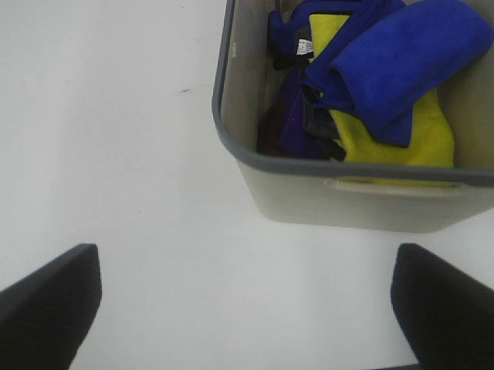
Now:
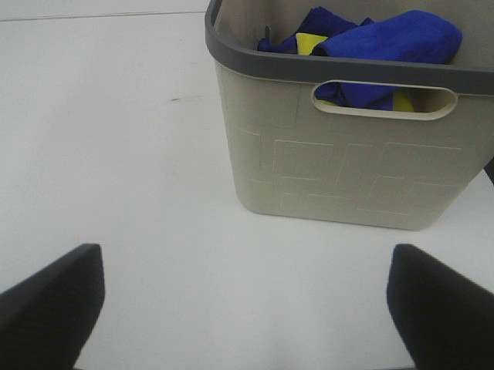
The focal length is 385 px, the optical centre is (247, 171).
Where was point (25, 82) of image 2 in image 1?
[32, 76]
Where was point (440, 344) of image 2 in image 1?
on the gripper
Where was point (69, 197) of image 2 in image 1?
[99, 211]
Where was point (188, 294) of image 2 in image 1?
[218, 305]
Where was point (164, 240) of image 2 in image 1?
[191, 252]
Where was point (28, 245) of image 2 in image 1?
hidden
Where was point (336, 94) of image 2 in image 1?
[353, 106]
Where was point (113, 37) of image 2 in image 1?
[111, 9]
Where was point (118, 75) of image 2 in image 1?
[123, 61]
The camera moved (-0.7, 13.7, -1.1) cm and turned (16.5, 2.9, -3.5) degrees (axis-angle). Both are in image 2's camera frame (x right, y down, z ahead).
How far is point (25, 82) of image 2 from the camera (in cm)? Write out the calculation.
Match in image 1: (32, 76)
Lens distortion: small
With the camera's turn undone = (32, 76) rotated by (-16.5, -2.9, 3.5) degrees = (16, 174)
Disparity in y = 174 - 82 = 92 px
Pixels from centre = 174 - 171 = 3 px
Depth = (focal length * move down - pixels from centre * move ahead) / disparity = (385 * 13.7 - 3 * (-1.1)) / 92 = (5274.5 - (-3.3)) / 92 = 5277.8 / 92 = 57.4 cm
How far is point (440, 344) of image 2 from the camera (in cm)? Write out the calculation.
Match in image 1: it moves with the camera, so can't triangulate
Depth by eye ~ 9.6 cm
